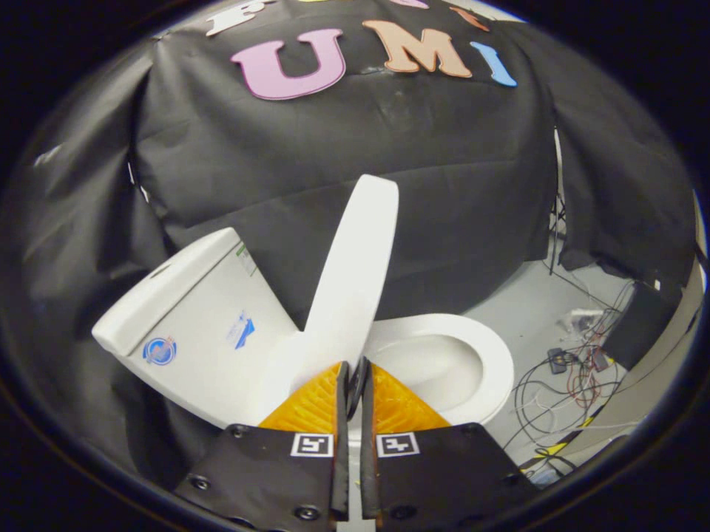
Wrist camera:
Of the spot at (542, 235) and the spot at (424, 423), the one with the larger depth is the spot at (542, 235).
The spot at (252, 132) lies at roughly 478mm from the camera.
Looking at the spot at (549, 327) and the spot at (334, 188), the camera sits closer to the spot at (334, 188).
From the lens, the spot at (396, 162) is about 581mm away.
Seen from the camera, the spot at (447, 176) lies at a depth of 623mm.
